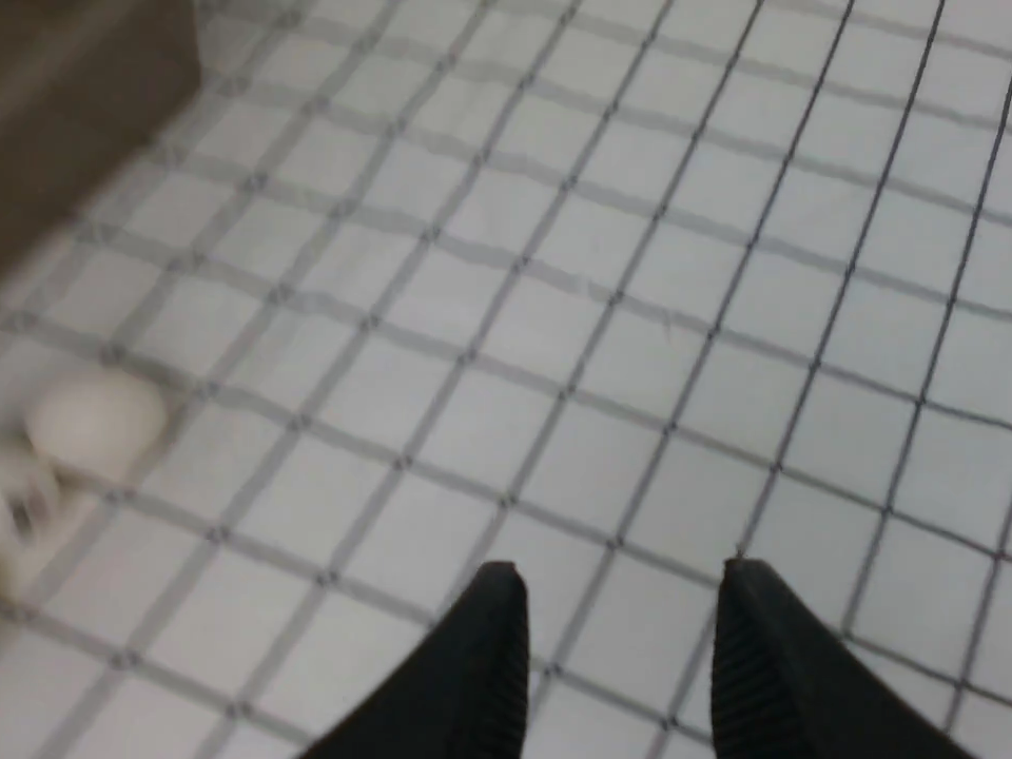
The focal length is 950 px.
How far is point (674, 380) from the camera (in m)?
0.400
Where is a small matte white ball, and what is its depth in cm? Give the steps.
Location: (95, 420)
Edges: (56, 465), (135, 377)
Span in the image = sqrt((135 - 56)^2 + (465 - 377)^2) = 118 px
True span ≈ 4.5 cm
Distance = focal length * true span / span in the image = 950 * 4.5 / 118 = 36.2 cm
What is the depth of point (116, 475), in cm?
38.6
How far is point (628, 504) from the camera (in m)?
0.365
